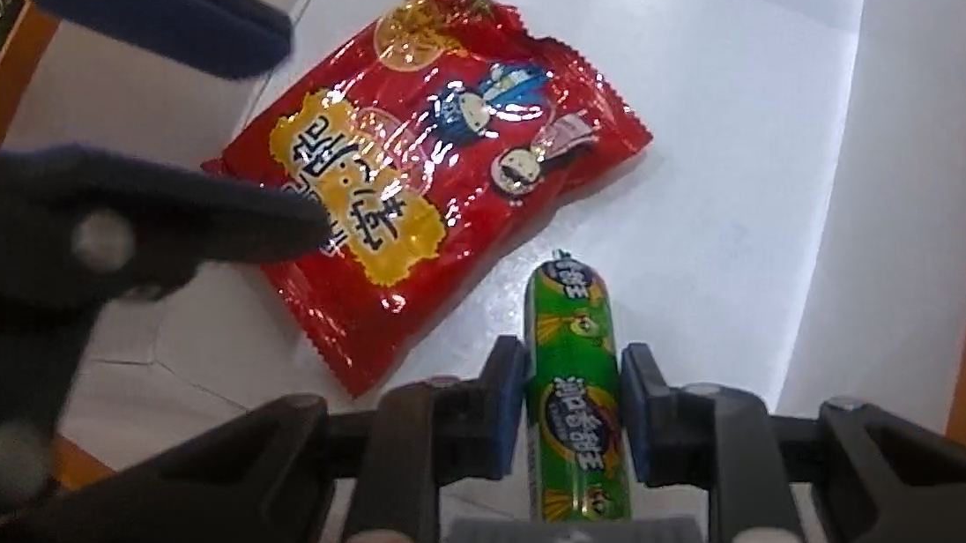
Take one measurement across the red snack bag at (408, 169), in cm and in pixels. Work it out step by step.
Real size ≈ 11.3 cm
Edges: (276, 288), (555, 39)
Size in the image = √((555 - 276)² + (288 - 39)²) = 374 px
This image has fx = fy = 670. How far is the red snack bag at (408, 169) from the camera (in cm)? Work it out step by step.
Distance from the camera = focal length × real size / size in the image = 670 × 11.3 / 374 = 20.2 cm
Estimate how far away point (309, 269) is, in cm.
18.1
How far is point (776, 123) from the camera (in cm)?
23.3
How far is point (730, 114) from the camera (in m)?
0.232
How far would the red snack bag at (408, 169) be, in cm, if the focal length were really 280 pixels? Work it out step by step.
Distance from the camera = focal length × real size / size in the image = 280 × 11.3 / 374 = 8.5 cm
